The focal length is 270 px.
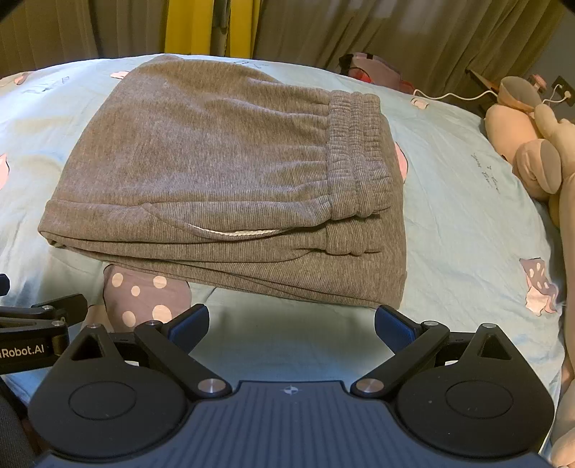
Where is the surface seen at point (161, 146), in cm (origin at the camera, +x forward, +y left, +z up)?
(19.9, 11.3, 8.5)

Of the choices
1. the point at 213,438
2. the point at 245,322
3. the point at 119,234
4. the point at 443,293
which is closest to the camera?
the point at 213,438

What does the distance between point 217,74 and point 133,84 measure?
0.313ft

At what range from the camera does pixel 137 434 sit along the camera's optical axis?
36 mm

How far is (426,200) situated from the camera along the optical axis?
0.30 m

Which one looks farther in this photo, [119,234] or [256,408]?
[119,234]

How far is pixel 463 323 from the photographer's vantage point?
24.1 cm

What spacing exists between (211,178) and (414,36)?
1.20 m

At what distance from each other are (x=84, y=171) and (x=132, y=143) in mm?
54

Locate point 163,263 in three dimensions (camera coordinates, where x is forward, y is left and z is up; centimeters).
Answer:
(19.8, 10.4, -1.4)

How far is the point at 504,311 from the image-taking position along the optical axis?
0.839 ft

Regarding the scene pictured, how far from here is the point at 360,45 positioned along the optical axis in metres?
0.89

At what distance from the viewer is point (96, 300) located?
0.608 ft

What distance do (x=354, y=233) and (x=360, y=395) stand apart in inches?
6.39

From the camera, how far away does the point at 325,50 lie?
90.5 cm

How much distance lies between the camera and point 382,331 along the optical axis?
121 millimetres

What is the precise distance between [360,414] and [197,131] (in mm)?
248

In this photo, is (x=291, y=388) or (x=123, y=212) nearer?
(x=291, y=388)

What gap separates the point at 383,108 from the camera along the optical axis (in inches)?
15.10

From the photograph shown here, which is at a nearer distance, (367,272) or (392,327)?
(392,327)

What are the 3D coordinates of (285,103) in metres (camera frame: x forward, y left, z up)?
(0.237, 0.008, 0.140)

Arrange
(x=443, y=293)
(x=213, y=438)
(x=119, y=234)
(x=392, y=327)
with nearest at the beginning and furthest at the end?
(x=213, y=438), (x=392, y=327), (x=119, y=234), (x=443, y=293)

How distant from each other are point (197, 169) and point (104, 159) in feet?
0.30
